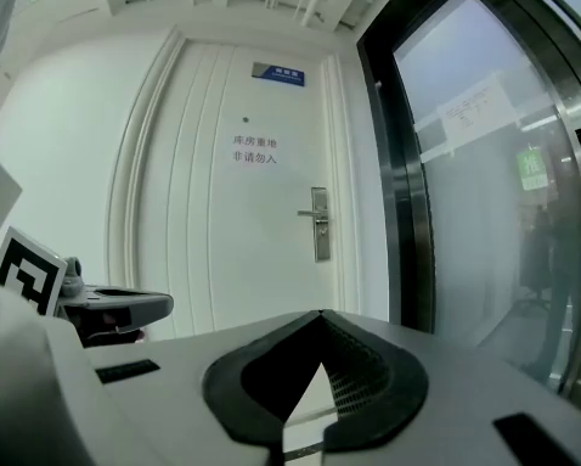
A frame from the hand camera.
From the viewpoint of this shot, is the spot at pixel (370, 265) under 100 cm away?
Yes.
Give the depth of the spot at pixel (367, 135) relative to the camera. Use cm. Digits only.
86.6
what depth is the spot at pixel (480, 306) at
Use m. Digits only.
0.467
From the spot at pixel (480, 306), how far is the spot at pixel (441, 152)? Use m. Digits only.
0.688
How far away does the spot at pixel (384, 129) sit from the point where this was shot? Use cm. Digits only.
82.5
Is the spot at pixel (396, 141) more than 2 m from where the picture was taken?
No.
